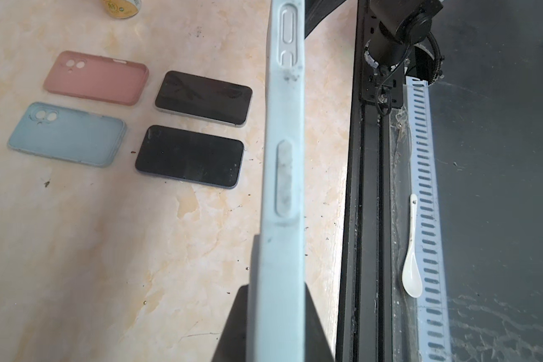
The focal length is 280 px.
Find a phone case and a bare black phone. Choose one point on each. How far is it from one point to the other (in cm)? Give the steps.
Phone case: pixel (56, 132), depth ~ 41.6 cm
Bare black phone: pixel (182, 155), depth ~ 40.7 cm
Offset across the image ~ 19.1 cm
Depth offset = 41.6 - 40.7 = 0.9 cm
Distance = sqrt(offset across the image**2 + depth offset**2) = sqrt(19.1**2 + 0.9**2) = 19.1 cm
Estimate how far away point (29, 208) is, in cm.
36.9
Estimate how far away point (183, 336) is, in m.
0.321
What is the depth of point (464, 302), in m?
0.351
